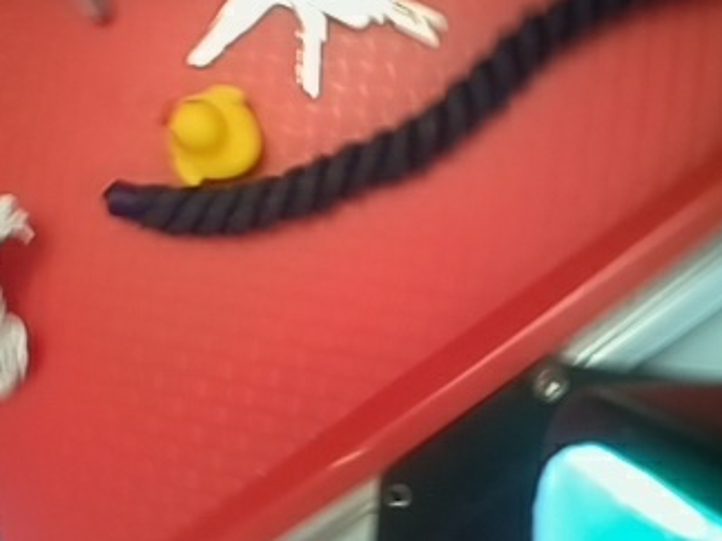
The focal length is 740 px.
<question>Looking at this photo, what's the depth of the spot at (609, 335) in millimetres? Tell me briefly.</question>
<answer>The estimated depth of the spot at (609, 335) from the camera is 245mm.</answer>
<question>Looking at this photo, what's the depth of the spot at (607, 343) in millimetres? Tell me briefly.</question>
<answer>The estimated depth of the spot at (607, 343) from the camera is 244mm.</answer>
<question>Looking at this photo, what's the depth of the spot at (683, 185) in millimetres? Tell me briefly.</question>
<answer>The estimated depth of the spot at (683, 185) from the camera is 244mm.</answer>
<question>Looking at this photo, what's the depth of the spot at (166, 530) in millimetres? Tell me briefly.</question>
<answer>The estimated depth of the spot at (166, 530) from the camera is 265mm.</answer>
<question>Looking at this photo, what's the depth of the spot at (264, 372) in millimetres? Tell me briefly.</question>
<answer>The estimated depth of the spot at (264, 372) from the camera is 260mm.</answer>
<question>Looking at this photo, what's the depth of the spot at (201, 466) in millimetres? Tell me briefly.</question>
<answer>The estimated depth of the spot at (201, 466) from the camera is 263mm.</answer>
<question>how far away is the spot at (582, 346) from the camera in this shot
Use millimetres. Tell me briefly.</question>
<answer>The distance from the camera to the spot at (582, 346) is 243mm.</answer>
